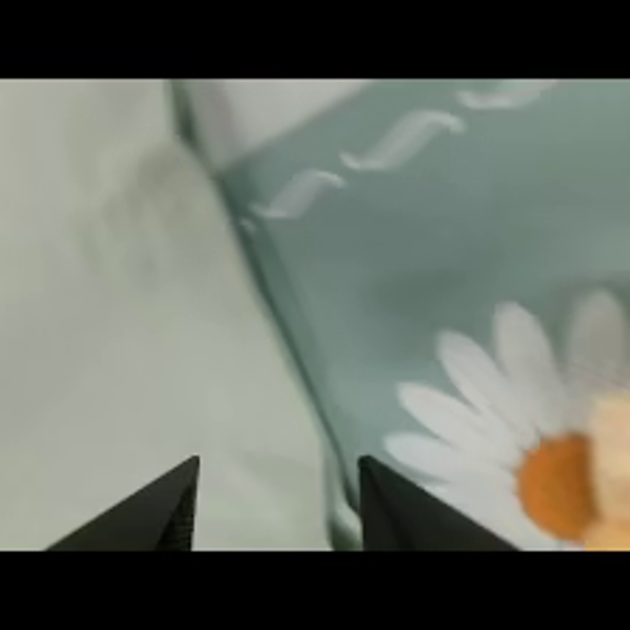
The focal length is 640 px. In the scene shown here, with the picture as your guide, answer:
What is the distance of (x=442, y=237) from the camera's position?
18.4cm

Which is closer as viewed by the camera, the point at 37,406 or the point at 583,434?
the point at 583,434

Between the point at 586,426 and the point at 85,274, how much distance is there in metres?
0.199

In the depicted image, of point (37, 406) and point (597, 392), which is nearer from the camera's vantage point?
point (597, 392)

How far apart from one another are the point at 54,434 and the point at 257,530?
0.128m

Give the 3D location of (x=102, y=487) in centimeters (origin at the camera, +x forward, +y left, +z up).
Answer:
(33.3, 8.8, -7.1)

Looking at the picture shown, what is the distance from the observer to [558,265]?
17.0 cm

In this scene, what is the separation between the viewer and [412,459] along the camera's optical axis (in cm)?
21.9

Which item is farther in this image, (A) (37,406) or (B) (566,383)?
(A) (37,406)

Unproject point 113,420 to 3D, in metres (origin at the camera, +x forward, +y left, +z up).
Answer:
(0.304, 0.075, -0.033)

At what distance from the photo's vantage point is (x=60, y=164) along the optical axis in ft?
0.851

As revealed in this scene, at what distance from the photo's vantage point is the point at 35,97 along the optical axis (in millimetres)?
254

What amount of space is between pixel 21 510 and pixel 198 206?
0.253m

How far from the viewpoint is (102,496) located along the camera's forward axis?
336 mm

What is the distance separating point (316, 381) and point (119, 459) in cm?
13.2

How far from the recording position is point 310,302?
0.711ft

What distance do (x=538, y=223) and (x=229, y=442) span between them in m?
0.149

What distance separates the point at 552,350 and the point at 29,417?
26.9 centimetres

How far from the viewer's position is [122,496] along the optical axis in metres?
0.326

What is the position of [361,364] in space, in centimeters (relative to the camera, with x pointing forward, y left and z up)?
(21.5, -2.9, -0.5)

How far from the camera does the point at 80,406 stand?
316 millimetres
